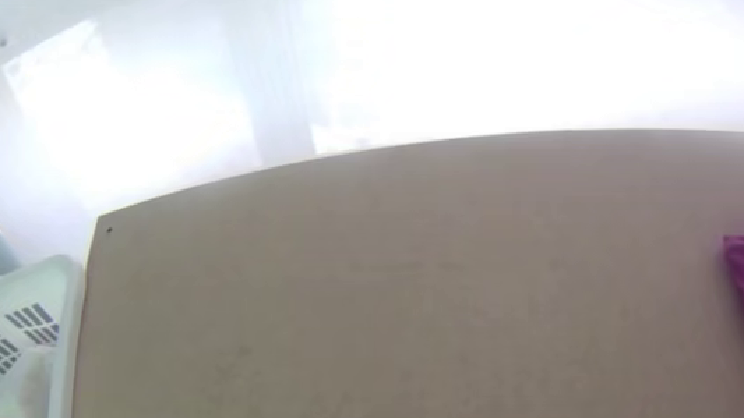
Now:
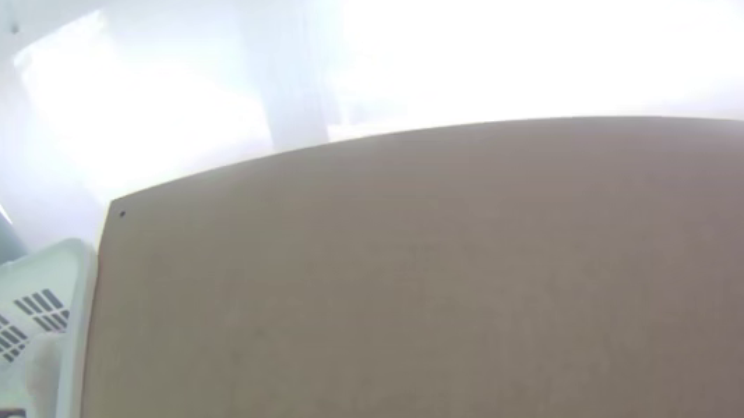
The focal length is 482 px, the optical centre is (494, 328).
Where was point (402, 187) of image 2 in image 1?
[388, 200]
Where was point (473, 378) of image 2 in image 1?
[458, 391]
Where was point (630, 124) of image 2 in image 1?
[615, 135]
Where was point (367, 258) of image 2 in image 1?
[353, 272]
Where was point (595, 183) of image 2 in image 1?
[579, 195]
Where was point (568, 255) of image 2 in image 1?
[553, 268]
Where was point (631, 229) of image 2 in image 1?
[616, 240]
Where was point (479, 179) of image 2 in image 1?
[464, 192]
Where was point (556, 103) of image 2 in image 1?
[543, 114]
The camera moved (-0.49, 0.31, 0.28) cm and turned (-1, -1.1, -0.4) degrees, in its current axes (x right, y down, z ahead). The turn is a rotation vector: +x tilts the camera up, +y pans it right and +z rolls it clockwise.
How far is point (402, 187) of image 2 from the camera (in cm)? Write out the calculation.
Same point in image 1: (388, 200)
Lens distortion: small
Corrected for the turn = (388, 200) rotated by (1, 1.1, 0.4) degrees = (398, 191)
Parallax in x = 398 - 402 = -4 px, too small to triangulate
Estimated depth ≈ 40.4 cm
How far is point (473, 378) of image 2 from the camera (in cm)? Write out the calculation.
Same point in image 1: (458, 391)
Lens distortion: small
Corrected for the turn = (458, 391) rotated by (1, 1.1, 0.4) degrees = (467, 382)
Parallax in x = 467 - 473 = -6 px, too small to triangulate
Estimated depth ≈ 33.1 cm
